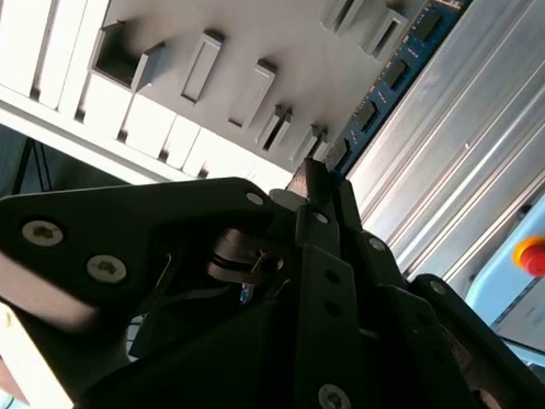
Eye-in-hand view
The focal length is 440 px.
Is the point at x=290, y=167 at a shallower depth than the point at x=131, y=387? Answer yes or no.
no

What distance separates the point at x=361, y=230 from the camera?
5.3 inches

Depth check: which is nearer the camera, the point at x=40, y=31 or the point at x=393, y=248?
the point at x=40, y=31

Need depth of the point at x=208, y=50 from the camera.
13.5 inches

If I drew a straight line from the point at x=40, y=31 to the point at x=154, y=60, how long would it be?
4.0 inches

